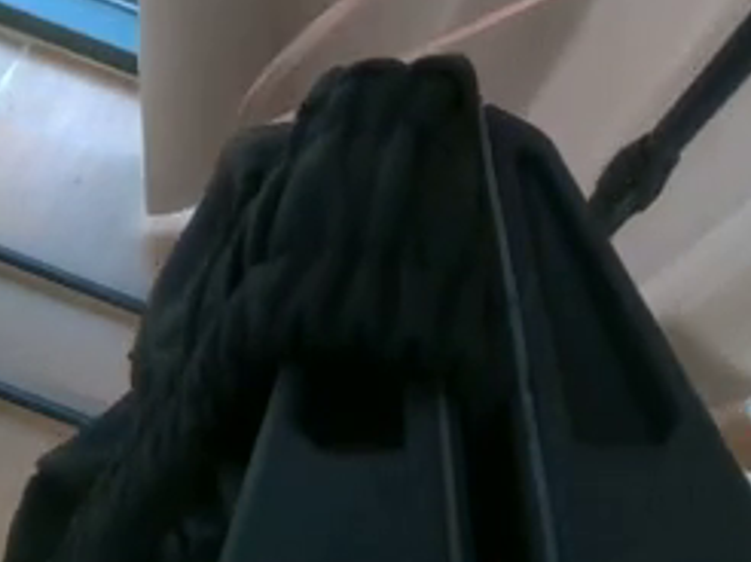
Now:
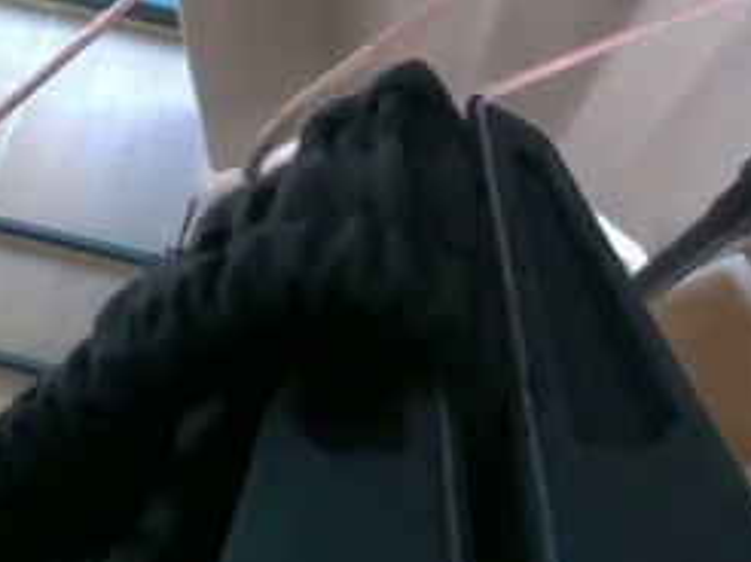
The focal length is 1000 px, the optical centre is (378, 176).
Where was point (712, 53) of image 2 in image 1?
[617, 138]
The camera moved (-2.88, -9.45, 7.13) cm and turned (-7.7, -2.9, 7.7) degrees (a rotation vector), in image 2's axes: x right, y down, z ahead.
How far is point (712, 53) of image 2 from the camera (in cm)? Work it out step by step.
In image 1: (617, 138)
Lens distortion: small
With the camera's turn undone = (617, 138) rotated by (7.7, 2.9, -7.7) degrees = (659, -36)
Parallax in y = -36 - 53 = -89 px
Pixels from centre = -36 - 176 = -212 px
Depth = (focal length × move down - pixels from centre × move ahead) / parallax = (1000 × (-9.45) - (-212) × 7.13) / (-89) = (-9450 - (-1511.56)) / (-89) = -7938.44 / (-89) = 89.2 cm
